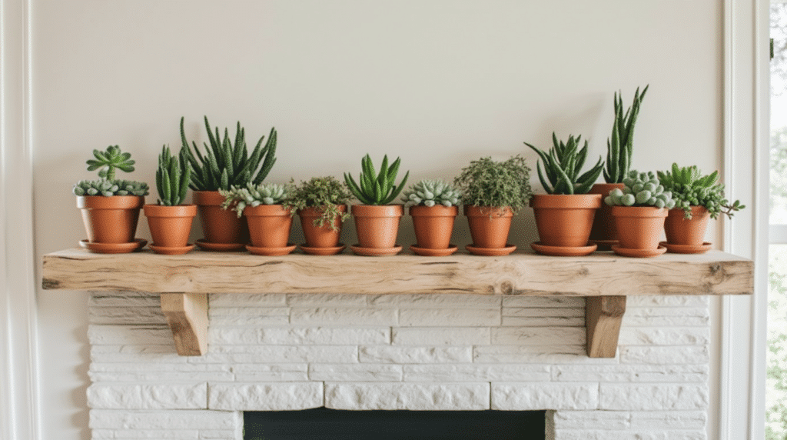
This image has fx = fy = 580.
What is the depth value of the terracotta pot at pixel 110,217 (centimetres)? 136
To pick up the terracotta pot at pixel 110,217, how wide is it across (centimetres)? 13
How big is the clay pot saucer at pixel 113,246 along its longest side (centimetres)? 15
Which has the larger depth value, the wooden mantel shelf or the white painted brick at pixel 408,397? white painted brick
